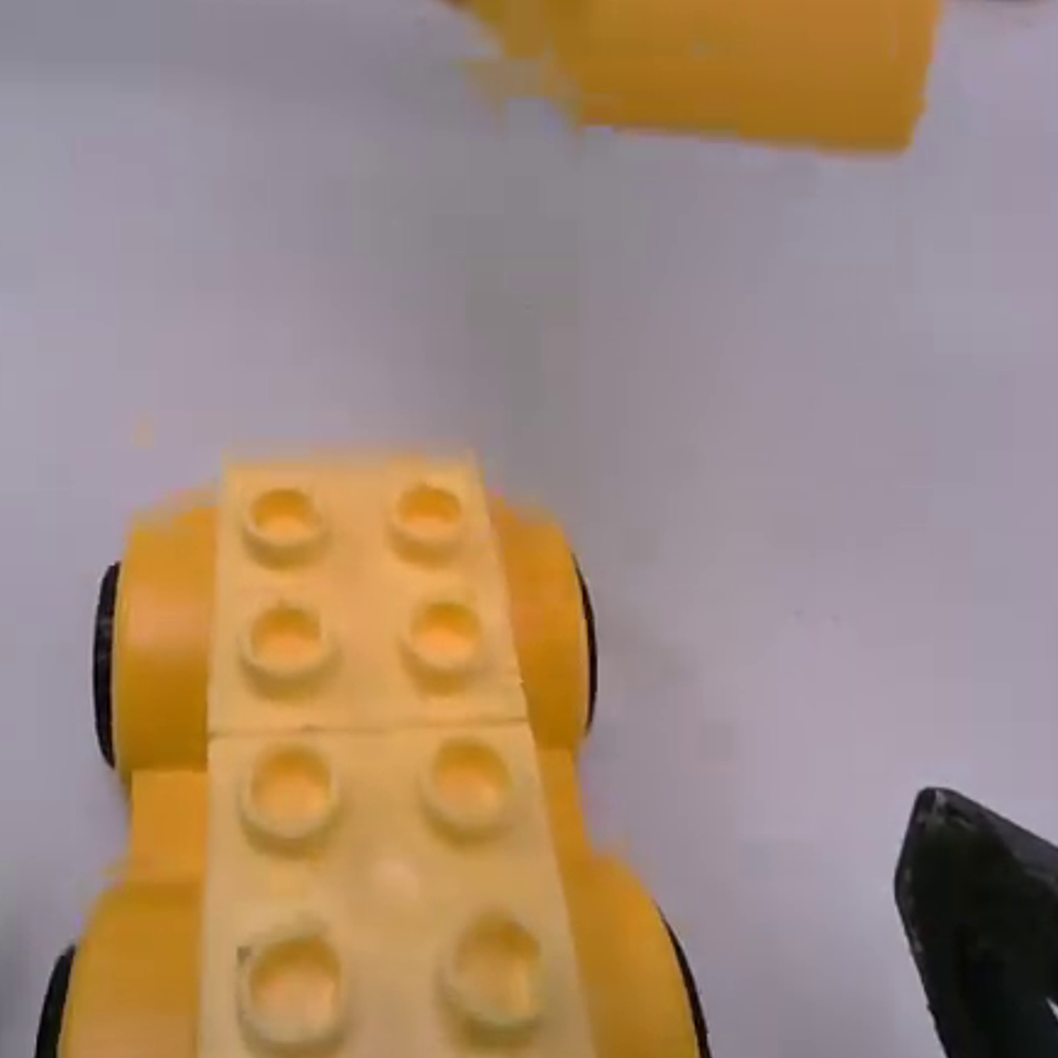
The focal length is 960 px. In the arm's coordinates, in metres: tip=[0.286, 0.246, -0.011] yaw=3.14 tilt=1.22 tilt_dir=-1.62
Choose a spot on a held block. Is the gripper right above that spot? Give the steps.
Held block: at (744, 28)
Going straight down, the gripper lands at: (436, 849)
Offset right in the picture: about 0.016 m
Offset up in the picture: about 0.036 m
Picture right, in the arm's axes = (cos(yaw), sin(yaw)) = (cos(3.14), sin(3.14)) = (-1.000, 0.002)
Picture up, in the arm's axes = (-sin(yaw), cos(yaw)) = (-0.002, -1.000)
Move = offset right * picture right + offset up * picture up = 0.016 * (-1.000, 0.002) + 0.036 * (-0.002, -1.000) = (-0.016, -0.036) m
New position = tip + move = (0.286, 0.246) + (-0.016, -0.036) = (0.270, 0.210) m
Length of the move = sqrt((-0.016)^2 + (-0.036)^2) = 0.039 m
Lined up (within 0.02 m)? 0.039 >= 0.02, so no
